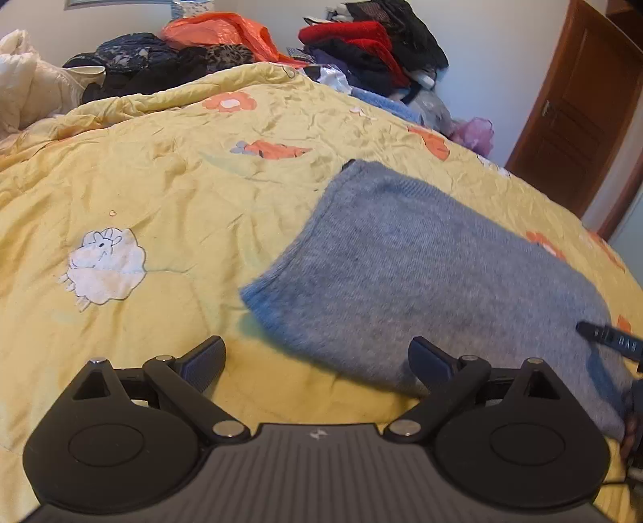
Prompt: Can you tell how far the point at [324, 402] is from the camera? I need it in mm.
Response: 143

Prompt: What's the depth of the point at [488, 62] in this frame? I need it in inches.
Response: 63.0

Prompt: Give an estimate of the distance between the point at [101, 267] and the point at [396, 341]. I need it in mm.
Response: 191

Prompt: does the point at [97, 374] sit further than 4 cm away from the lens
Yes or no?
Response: Yes

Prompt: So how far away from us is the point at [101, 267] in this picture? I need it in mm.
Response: 158

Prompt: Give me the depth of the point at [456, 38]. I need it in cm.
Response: 158.4

